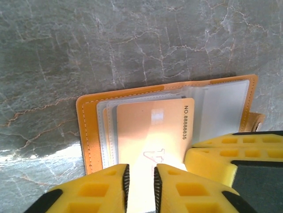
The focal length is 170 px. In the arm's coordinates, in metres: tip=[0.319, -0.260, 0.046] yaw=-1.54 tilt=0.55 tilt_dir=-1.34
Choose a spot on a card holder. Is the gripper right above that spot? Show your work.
Card holder: at (86, 133)
Going straight down, the gripper lands at: (123, 151)
Error right in the image ≈ -0.020 m
Error up in the image ≈ 0.015 m
Image right, in the arm's axes = (cos(yaw), sin(yaw)) = (cos(-1.54), sin(-1.54)) = (0.031, -1.000)
Image up, in the arm's axes = (-sin(yaw), cos(yaw)) = (1.000, 0.031)
Move = error right × image right + error up × image up = -0.020 × (0.031, -1.000) + 0.015 × (1.000, 0.031) = (0.014, 0.020) m
Target = tip + move = (0.319, -0.260) + (0.014, 0.020) = (0.333, -0.240) m
Length of the move = √(0.014² + 0.020²) = 0.024 m
Lined up (within 0.02 m)? 0.024 ≥ 0.02, so no
